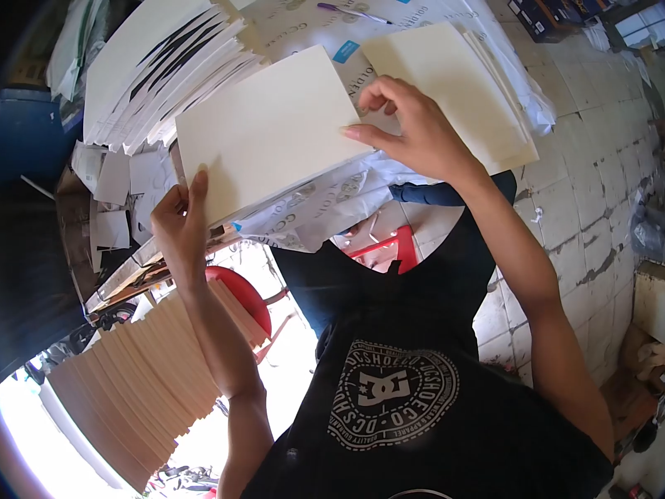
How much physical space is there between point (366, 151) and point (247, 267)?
1.02 metres

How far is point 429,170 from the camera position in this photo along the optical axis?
21.7 centimetres

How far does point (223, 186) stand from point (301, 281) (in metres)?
0.29

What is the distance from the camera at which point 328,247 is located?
55.9cm

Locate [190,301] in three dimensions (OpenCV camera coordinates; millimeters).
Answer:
(-164, 58, 256)

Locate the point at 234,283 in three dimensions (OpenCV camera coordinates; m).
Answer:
(-0.261, 0.089, 0.638)

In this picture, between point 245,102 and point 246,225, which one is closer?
point 245,102

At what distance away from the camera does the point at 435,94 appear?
287 mm

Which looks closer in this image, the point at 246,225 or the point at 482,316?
the point at 246,225

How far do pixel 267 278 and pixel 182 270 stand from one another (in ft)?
2.94

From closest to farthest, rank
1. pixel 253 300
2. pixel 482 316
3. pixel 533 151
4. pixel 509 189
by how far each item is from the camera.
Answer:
pixel 533 151, pixel 509 189, pixel 253 300, pixel 482 316

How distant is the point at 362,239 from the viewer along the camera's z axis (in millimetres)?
1027

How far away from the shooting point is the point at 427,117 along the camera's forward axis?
198 mm

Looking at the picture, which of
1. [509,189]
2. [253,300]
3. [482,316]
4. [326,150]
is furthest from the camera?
[482,316]

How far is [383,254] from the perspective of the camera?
103.4cm

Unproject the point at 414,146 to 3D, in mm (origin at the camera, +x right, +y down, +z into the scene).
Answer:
(73, -94, 210)

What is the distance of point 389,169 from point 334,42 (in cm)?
24.5

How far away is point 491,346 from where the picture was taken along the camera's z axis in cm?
106.5

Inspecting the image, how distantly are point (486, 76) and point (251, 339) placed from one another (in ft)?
2.38

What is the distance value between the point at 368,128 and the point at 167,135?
34.9cm

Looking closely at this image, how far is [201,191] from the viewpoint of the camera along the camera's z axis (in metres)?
0.26

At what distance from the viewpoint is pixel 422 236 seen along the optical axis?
1.00 m
